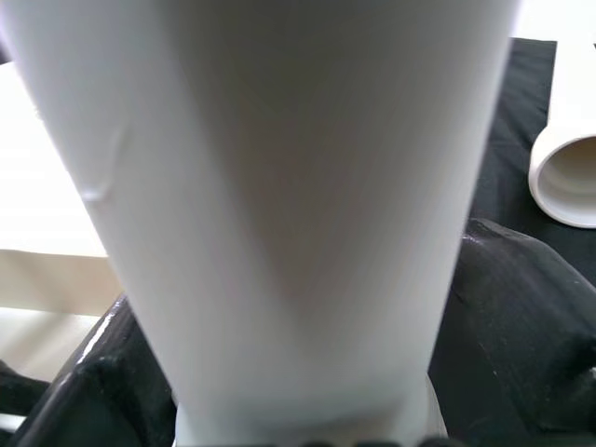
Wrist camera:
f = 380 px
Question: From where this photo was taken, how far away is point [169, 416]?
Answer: Roughly 0.06 meters from the viewpoint.

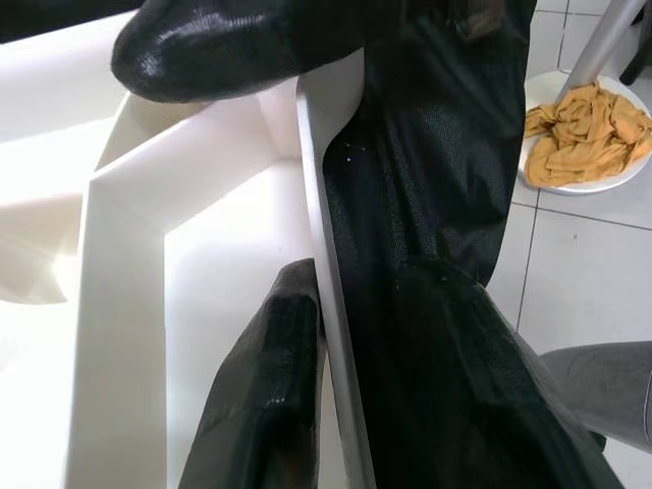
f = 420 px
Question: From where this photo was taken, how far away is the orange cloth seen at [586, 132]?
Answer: Roughly 0.77 meters from the viewpoint.

